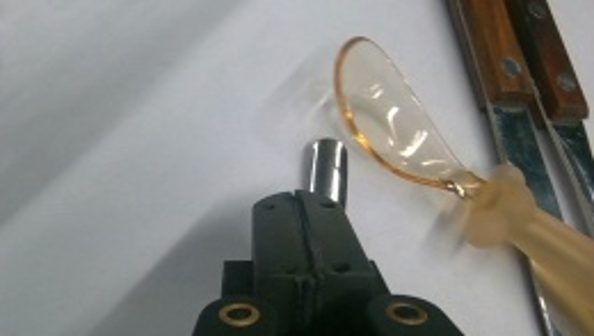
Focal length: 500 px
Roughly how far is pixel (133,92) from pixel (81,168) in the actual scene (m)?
0.024

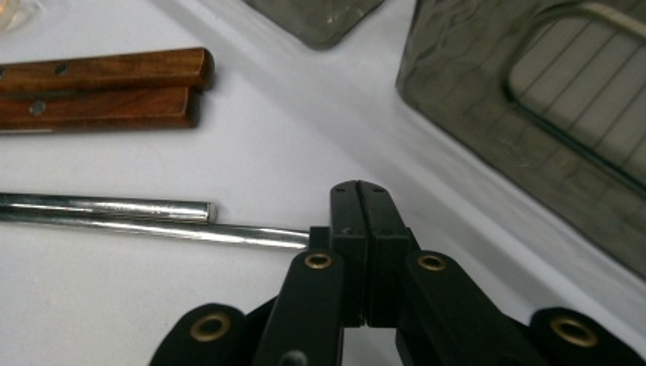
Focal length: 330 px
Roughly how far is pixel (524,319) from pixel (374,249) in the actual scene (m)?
0.064

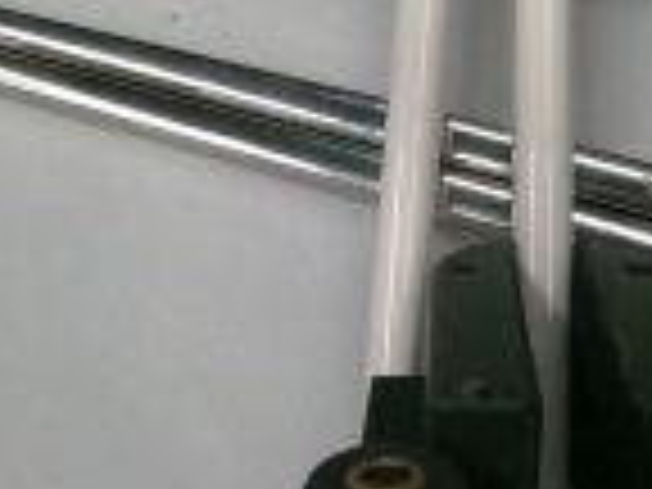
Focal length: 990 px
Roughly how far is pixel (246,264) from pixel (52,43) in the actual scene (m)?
0.040

